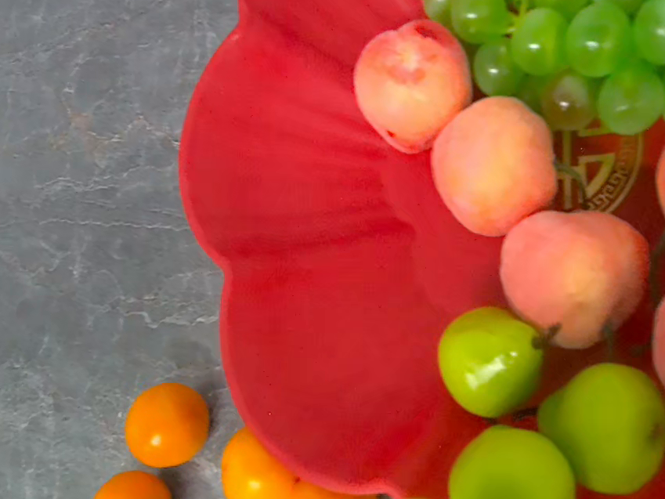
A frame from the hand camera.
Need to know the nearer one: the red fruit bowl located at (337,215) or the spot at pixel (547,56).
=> The spot at pixel (547,56)
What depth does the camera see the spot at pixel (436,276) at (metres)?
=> 0.197 metres
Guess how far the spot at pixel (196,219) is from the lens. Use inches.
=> 7.8 inches
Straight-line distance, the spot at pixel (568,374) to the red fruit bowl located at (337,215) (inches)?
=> 4.0 inches
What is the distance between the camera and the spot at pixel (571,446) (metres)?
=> 0.125 metres
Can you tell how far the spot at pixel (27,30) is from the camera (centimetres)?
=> 37.1 centimetres
